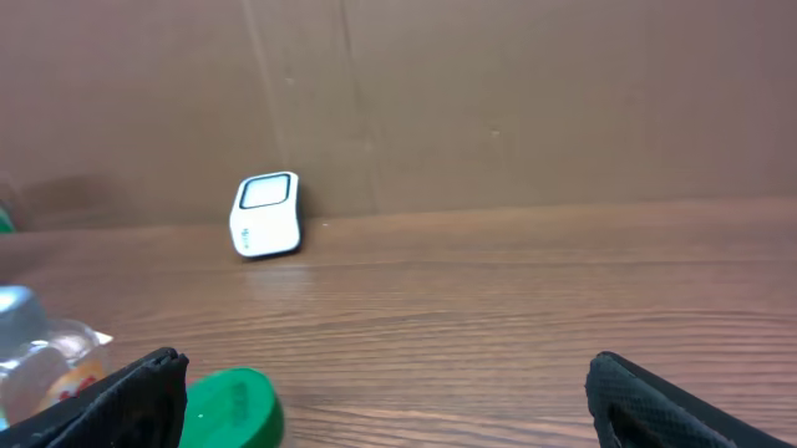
> After applying np.flipud to the image, which would appear lower, the white barcode scanner or the green-lidded jar?
the white barcode scanner
> Rotating the picture 90 degrees counterclockwise, which would sit farther right, the white barcode scanner or the green-lidded jar?
the green-lidded jar
